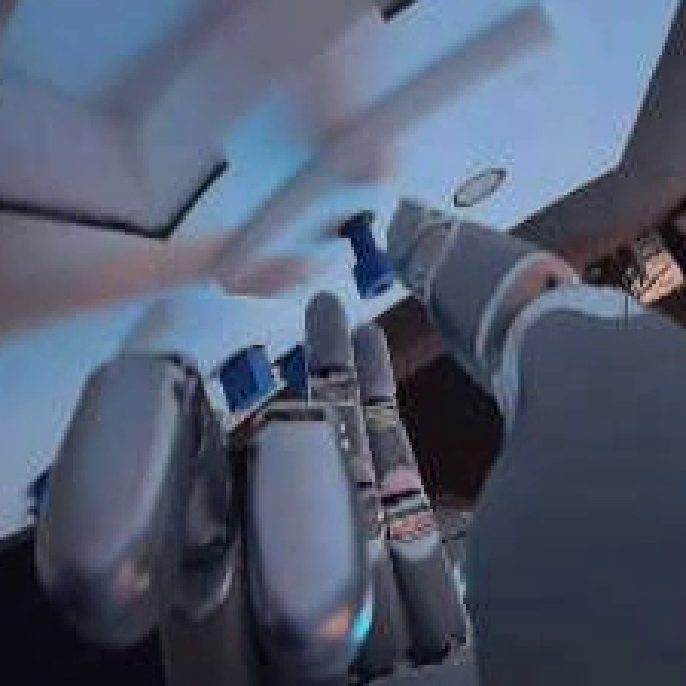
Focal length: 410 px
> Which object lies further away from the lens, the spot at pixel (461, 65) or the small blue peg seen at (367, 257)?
The small blue peg seen at (367, 257)
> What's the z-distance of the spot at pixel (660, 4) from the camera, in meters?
~0.088 m
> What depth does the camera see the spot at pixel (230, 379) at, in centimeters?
~18.9 cm
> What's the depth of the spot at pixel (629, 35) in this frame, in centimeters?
~10.0 cm
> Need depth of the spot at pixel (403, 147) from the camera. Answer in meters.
~0.111 m
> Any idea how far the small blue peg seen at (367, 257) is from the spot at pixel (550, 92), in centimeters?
~7.5 cm
